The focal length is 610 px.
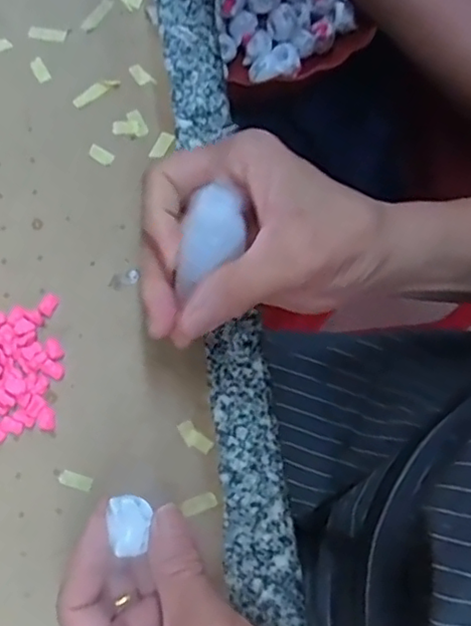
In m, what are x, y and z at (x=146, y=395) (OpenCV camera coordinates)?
(-0.047, 0.044, 0.314)

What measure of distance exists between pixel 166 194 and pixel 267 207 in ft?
0.137

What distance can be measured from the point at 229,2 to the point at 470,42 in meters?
0.173

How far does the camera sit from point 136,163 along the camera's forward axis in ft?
1.176

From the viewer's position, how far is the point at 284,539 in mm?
314

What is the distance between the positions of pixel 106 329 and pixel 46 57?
6.70 inches

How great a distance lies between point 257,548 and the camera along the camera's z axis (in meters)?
0.310

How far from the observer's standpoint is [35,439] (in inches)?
11.75

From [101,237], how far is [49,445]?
11.8cm

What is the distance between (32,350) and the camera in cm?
30.9

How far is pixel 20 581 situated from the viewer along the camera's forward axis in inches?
10.81

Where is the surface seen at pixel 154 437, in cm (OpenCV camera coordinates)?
(-4.2, 6.5, 31.0)

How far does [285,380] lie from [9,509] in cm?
21.5

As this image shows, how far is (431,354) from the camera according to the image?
1.514ft

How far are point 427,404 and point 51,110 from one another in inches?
11.94

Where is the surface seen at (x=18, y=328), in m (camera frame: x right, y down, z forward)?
(-0.115, 0.008, 0.311)

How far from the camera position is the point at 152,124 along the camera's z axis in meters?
0.366

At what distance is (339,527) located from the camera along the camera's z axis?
1.327ft
